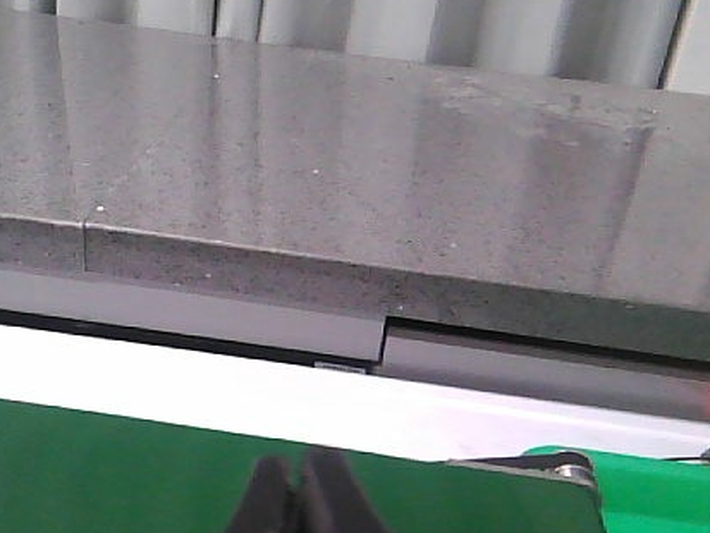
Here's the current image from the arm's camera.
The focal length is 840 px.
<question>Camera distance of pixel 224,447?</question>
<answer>16.9 in.</answer>
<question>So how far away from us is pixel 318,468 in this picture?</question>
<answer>4.2 in.</answer>
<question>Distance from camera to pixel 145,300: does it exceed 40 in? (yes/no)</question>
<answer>No.</answer>
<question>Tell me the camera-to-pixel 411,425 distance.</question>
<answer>22.7 in.</answer>
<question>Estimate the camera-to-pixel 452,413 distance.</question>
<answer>23.4 in.</answer>
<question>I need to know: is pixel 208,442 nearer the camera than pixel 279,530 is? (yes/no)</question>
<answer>No.</answer>
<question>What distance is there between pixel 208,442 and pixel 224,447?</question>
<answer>0.4 in.</answer>
